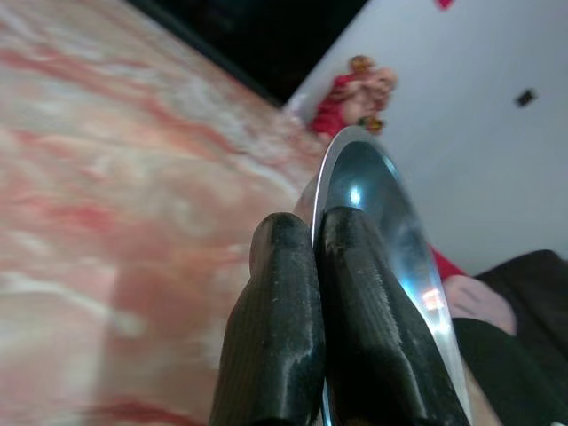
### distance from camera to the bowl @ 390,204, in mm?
Approximately 216 millimetres.

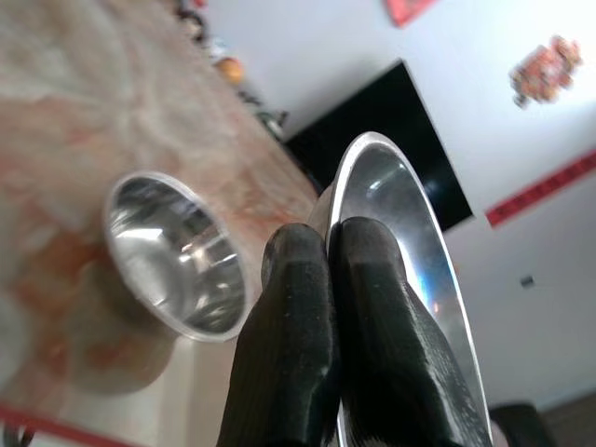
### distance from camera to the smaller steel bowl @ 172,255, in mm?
Approximately 305 millimetres.

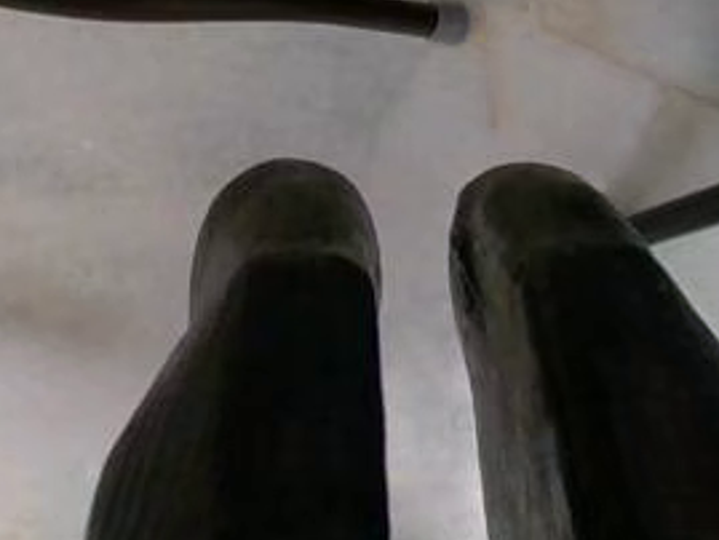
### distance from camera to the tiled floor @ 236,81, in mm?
Approximately 681 millimetres.

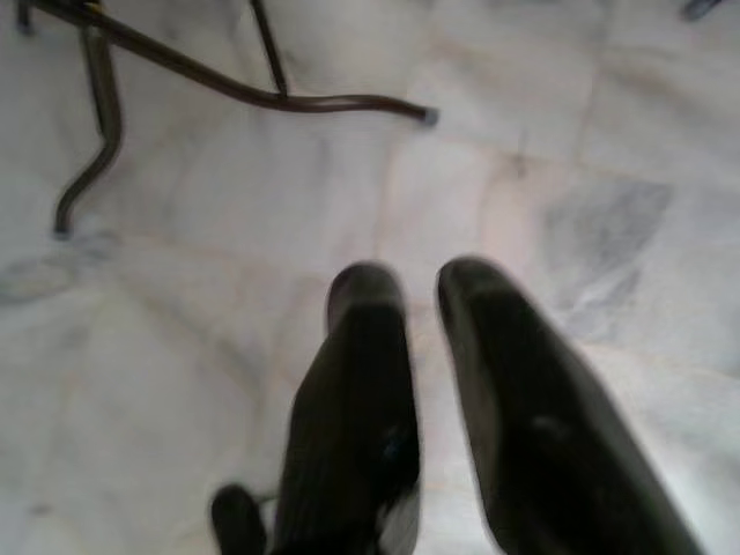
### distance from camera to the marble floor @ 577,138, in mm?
Approximately 690 millimetres.

